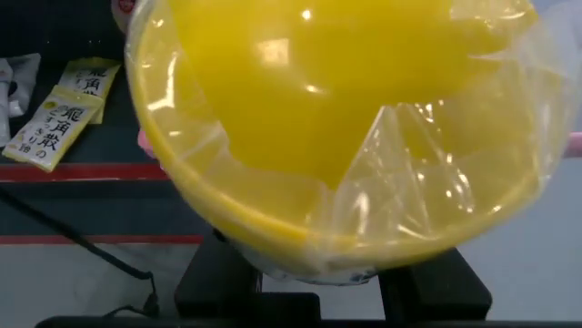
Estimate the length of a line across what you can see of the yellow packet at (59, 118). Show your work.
Actual span: about 18.4 cm
Endpoints: (26, 161), (80, 93)
Span in the image = sqrt((80 - 26)^2 + (161 - 93)^2) = 87 px
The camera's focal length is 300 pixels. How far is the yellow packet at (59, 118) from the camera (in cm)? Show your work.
Distance = focal length * actual span / span in the image = 300 * 18.4 / 87 = 63.4 cm
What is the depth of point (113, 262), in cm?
100.6
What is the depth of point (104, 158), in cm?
63.9
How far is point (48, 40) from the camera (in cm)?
70.7
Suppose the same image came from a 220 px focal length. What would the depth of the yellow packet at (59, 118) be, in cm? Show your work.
Distance = focal length * actual span / span in the image = 220 * 18.4 / 87 = 46.5 cm
